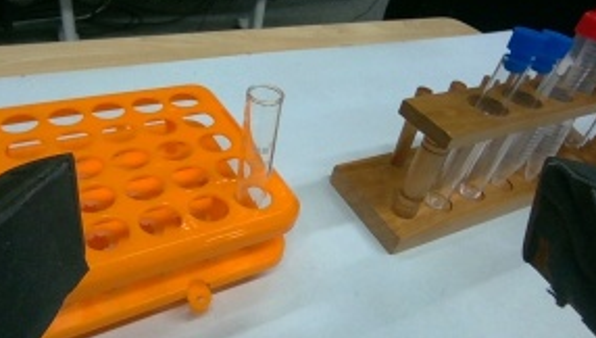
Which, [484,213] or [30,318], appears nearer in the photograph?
[30,318]

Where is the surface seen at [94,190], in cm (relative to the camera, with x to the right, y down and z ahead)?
(-9.2, 1.0, 19.8)

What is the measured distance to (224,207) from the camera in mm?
207

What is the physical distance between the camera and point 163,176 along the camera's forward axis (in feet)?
0.69

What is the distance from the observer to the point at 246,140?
0.19 m

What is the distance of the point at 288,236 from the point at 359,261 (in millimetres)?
42

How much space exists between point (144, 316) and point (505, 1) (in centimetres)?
128.3

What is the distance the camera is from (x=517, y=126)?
0.25 m

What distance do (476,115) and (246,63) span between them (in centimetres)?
24.0

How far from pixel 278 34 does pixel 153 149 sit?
346 millimetres

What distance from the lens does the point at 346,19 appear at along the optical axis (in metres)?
2.30

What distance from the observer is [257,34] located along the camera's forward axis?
52.3cm

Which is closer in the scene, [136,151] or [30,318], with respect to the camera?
[30,318]

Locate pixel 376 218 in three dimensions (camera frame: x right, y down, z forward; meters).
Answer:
(0.046, 0.029, 0.275)

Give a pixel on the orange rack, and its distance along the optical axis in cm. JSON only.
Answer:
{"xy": [144, 253], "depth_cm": 17.7}

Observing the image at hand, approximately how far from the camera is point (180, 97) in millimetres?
272

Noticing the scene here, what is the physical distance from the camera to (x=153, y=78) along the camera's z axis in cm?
36.9

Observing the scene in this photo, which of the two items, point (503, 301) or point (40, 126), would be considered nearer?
point (40, 126)
